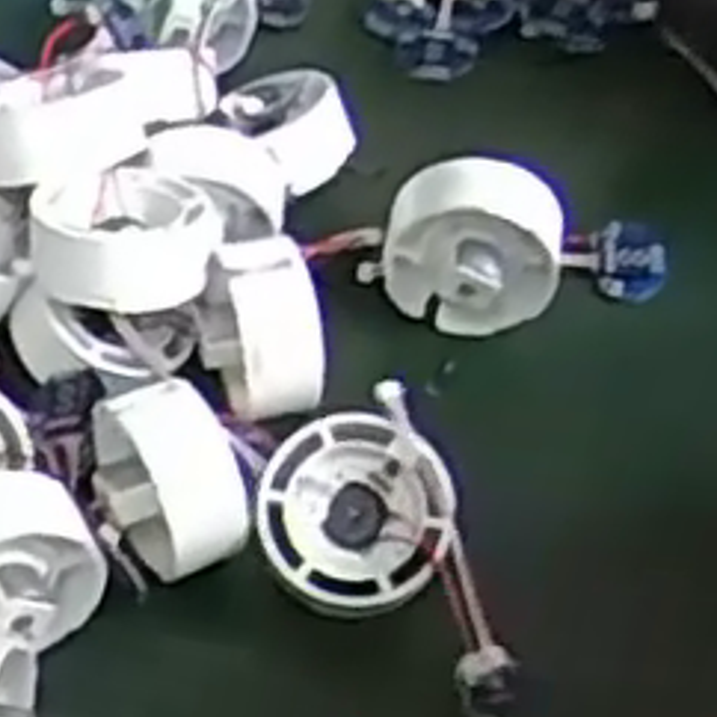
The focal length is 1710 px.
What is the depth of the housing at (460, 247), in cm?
54.9
